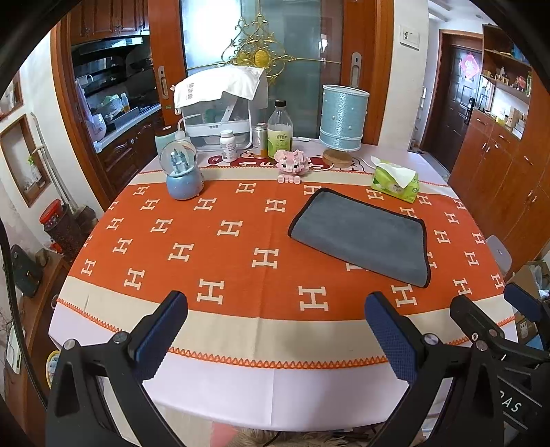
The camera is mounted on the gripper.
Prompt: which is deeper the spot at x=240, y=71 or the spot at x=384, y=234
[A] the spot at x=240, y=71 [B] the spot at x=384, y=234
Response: [A] the spot at x=240, y=71

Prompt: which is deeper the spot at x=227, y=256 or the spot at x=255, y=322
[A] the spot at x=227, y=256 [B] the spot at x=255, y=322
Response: [A] the spot at x=227, y=256

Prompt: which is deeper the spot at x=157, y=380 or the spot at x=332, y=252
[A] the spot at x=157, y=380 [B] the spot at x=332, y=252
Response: [B] the spot at x=332, y=252

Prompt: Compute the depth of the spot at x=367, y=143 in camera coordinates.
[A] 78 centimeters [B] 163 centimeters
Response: [A] 78 centimeters

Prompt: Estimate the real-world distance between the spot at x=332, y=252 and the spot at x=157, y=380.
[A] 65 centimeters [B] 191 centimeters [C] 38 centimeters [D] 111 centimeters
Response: [C] 38 centimeters

